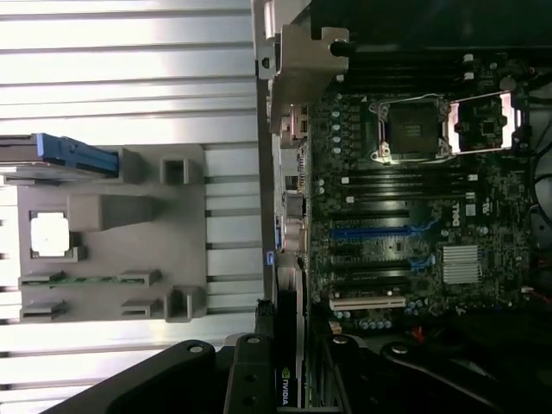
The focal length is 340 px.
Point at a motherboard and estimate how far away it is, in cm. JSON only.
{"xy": [417, 191], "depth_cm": 39.6}
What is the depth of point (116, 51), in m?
0.399
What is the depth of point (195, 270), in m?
0.406
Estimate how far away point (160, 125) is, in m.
0.404
